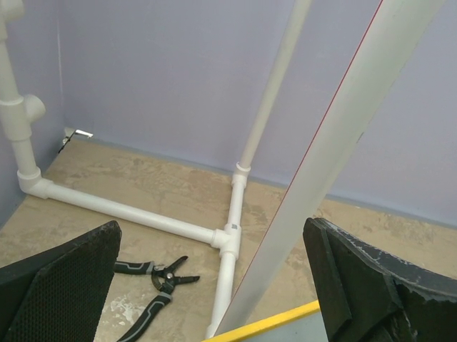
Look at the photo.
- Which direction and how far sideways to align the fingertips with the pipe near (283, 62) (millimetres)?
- 93 millimetres right
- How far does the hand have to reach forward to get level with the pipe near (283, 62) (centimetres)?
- ~41.0 centimetres
